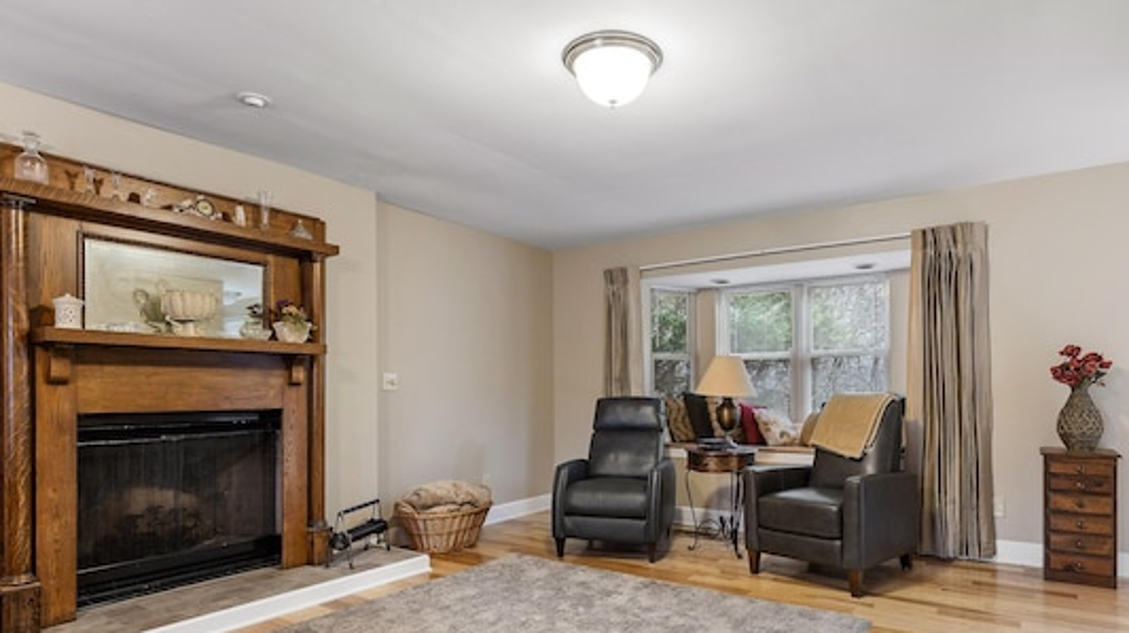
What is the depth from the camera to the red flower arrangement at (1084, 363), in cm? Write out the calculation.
Edges: (1058, 352), (1108, 373)
True size across the view ≈ 30.4 cm
Size in pixels = √((1108 − 1058)² + (373 − 352)²) = 54 px
Focal length ≈ 640 px
Distance from the camera = focal length × true size / size in pixels = 640 × 30.4 / 54 = 360.3 cm
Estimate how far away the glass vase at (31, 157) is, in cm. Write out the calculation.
Edges: (32, 131), (32, 182)
True size across the view ≈ 21.0 cm
Size in pixels = 182 − 131 = 51 px
Distance from the camera = focal length × true size / size in pixels = 640 × 21.0 / 51 = 263.5 cm
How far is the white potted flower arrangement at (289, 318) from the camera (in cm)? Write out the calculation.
Edges: (287, 299), (287, 343)
True size across the view ≈ 24.2 cm
Size in pixels = 343 − 299 = 44 px
Distance from the camera = focal length × true size / size in pixels = 640 × 24.2 / 44 = 352.0 cm
